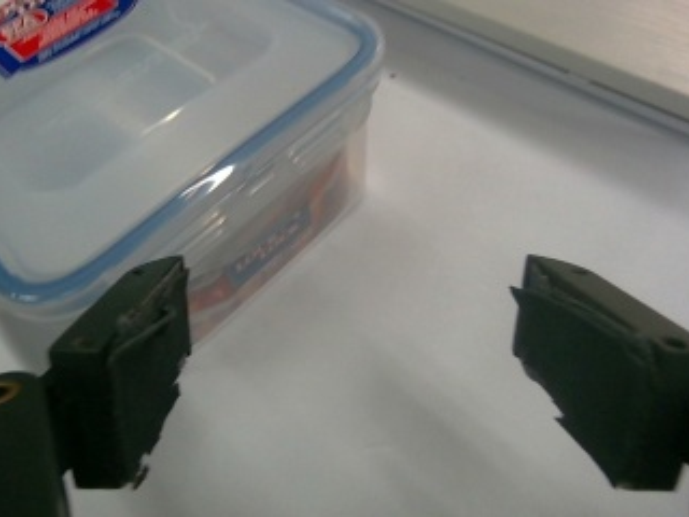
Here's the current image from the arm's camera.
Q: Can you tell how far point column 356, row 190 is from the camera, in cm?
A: 19.0
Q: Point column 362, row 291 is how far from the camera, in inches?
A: 6.6
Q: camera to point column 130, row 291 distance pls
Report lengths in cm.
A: 7.9
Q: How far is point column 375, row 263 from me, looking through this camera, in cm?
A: 17.4
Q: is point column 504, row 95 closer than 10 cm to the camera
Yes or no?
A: no
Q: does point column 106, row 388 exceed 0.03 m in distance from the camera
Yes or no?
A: yes
